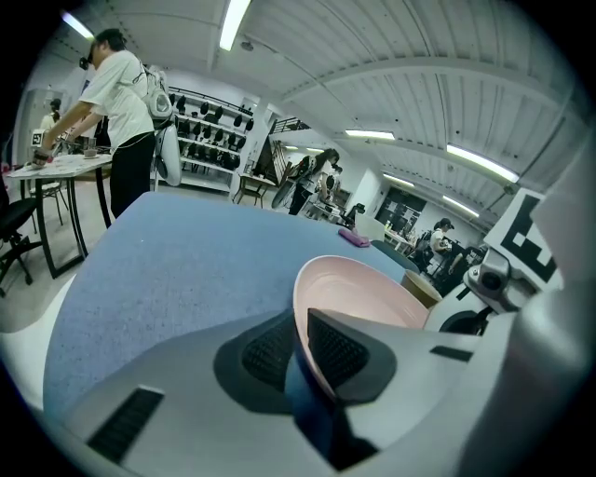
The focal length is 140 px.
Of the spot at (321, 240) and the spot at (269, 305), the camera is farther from the spot at (321, 240).
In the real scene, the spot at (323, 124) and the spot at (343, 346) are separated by 456 centimetres, point to point.
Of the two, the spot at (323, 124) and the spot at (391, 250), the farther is the spot at (323, 124).
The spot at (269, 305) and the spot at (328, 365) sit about 9 centimetres from each other.
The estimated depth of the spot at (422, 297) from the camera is 22 centimetres.
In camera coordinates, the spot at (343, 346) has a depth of 6 centimetres.
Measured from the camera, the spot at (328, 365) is 7 centimetres away.
